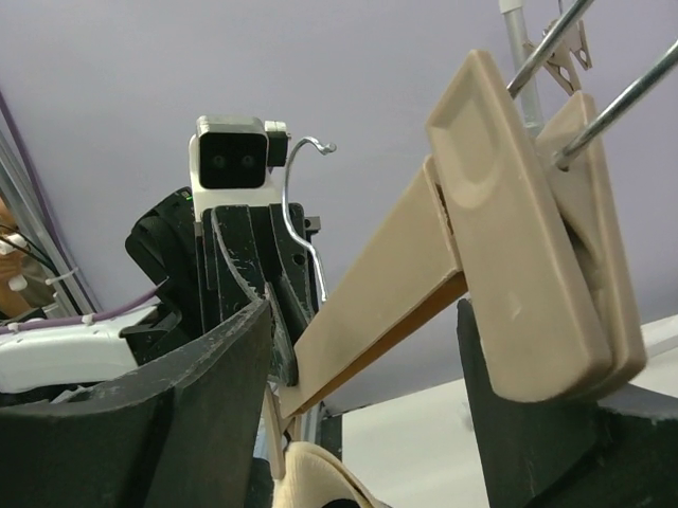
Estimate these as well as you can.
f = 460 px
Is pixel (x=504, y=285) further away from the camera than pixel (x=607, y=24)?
no
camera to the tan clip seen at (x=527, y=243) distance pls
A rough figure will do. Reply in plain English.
It's about 0.07 m away.
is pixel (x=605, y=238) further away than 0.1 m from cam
no
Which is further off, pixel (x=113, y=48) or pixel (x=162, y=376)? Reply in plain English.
It's pixel (x=113, y=48).
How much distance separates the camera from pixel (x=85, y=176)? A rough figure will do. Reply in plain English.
It's roughly 0.71 m from the lens.
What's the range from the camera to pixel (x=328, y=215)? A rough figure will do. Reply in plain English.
Pixel (x=328, y=215) sits about 0.72 m away.
